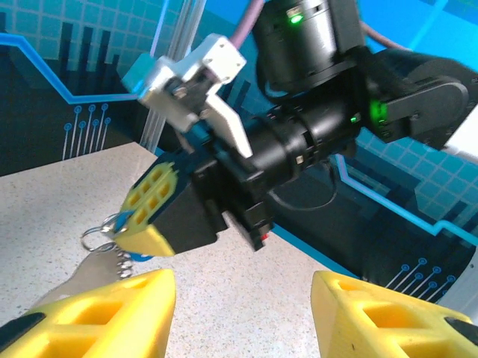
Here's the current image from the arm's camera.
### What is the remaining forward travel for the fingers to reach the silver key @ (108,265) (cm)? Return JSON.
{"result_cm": 8.6}

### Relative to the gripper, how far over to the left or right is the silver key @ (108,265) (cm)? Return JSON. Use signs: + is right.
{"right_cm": -9.5}

